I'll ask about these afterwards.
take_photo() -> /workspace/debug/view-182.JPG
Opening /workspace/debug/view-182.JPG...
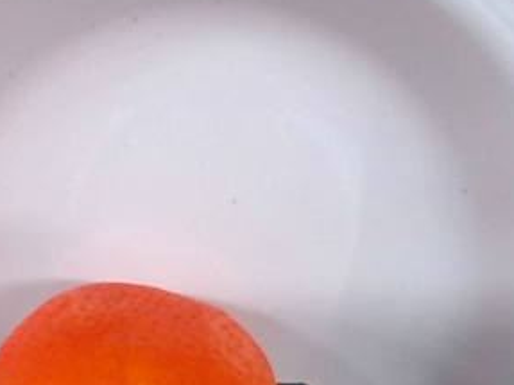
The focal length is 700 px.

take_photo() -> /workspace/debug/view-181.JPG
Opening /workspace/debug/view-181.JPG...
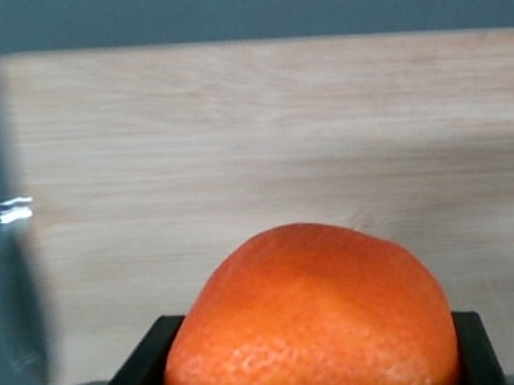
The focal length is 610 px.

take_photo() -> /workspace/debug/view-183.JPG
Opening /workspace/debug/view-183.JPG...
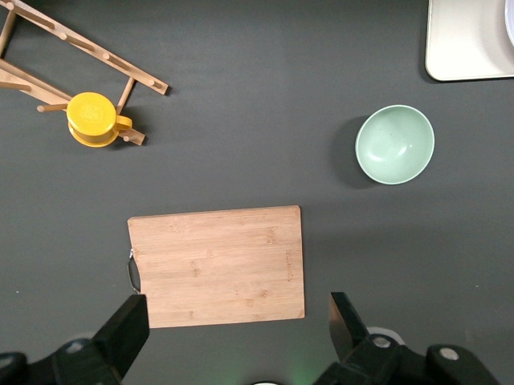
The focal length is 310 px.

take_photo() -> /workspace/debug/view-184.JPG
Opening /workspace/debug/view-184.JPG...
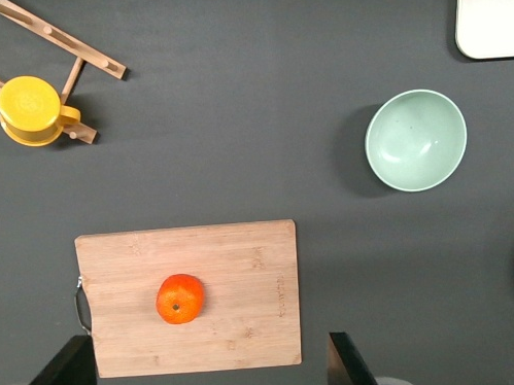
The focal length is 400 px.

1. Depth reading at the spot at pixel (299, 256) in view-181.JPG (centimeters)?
Roughly 13.3 centimetres.
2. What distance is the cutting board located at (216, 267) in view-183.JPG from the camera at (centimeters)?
Roughly 61.4 centimetres.
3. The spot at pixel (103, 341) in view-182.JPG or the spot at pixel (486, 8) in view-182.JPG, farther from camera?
The spot at pixel (486, 8) in view-182.JPG.
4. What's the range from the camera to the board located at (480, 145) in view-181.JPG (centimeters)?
Roughly 24.5 centimetres.
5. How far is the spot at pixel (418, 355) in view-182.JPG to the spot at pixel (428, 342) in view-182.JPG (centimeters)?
Roughly 0.4 centimetres.
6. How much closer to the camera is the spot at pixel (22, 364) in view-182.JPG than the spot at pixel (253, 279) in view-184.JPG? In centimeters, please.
48.6 centimetres.
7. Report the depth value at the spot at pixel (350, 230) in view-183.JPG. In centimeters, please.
Roughly 61.4 centimetres.
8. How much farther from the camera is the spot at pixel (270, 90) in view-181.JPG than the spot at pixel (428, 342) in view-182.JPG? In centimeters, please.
8.0 centimetres.
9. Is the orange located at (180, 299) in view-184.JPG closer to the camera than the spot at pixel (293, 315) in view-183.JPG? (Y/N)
Y.
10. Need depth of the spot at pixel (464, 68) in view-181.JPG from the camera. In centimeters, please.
Roughly 23.7 centimetres.
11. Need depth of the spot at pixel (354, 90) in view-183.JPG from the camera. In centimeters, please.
Roughly 55.8 centimetres.
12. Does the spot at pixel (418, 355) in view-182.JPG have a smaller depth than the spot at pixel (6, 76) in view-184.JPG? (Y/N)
Y.
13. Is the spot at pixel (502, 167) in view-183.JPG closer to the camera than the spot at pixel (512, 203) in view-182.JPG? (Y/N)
N.
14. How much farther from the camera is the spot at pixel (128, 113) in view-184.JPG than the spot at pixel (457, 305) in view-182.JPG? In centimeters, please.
39.5 centimetres.
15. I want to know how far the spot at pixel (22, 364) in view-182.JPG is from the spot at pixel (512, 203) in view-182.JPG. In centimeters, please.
Roughly 11.2 centimetres.
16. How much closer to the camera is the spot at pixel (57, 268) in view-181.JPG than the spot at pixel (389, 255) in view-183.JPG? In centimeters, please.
32.8 centimetres.
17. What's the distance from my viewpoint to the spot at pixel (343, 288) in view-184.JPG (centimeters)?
Roughly 62.8 centimetres.
